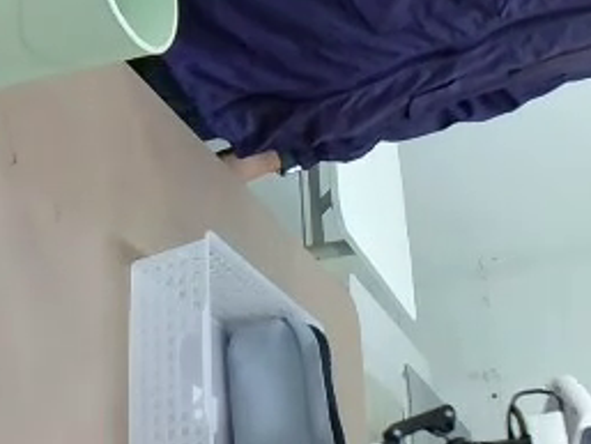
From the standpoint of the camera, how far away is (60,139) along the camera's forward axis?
1.961ft

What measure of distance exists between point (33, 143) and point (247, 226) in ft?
1.268

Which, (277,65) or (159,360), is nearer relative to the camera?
(159,360)

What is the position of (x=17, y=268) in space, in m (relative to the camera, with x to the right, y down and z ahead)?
(-0.180, 0.026, 0.518)

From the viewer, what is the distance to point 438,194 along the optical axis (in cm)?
346.1

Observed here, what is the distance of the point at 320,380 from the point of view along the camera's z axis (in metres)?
0.781

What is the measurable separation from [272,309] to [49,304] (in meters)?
0.291

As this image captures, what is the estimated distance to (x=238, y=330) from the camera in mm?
806

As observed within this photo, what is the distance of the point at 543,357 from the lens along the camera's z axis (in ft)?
11.708

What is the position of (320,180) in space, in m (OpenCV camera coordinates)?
(0.048, -0.080, 1.577)

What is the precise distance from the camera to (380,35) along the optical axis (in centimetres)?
76.3

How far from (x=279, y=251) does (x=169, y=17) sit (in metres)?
0.602

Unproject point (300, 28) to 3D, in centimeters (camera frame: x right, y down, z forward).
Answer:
(0.4, -18.4, 77.4)

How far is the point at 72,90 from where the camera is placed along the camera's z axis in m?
0.627

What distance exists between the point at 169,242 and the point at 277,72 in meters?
0.212

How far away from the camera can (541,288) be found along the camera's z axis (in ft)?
12.132

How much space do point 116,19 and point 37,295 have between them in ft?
0.771

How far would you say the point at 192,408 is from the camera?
592 mm

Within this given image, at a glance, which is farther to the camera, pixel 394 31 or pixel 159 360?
pixel 394 31

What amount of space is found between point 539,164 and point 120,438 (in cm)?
291.1
